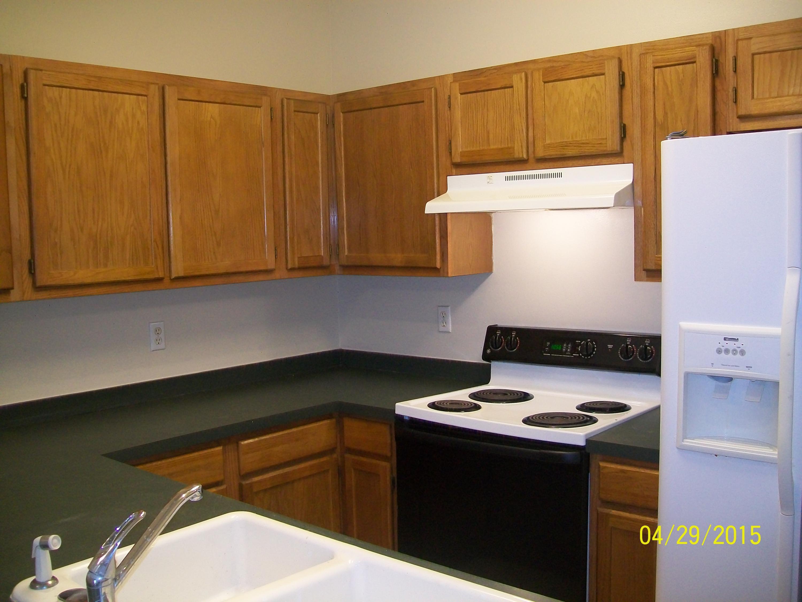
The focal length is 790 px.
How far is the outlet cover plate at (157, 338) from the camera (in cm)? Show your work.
Endpoints: (156, 322), (158, 350)
Physical size ≈ 11.3 cm
Apparent size = sqrt((158 - 156)^2 + (350 - 322)^2) = 28 px
Distance from the camera = focal length * physical size / apparent size = 790 * 11.3 / 28 = 318.8 cm
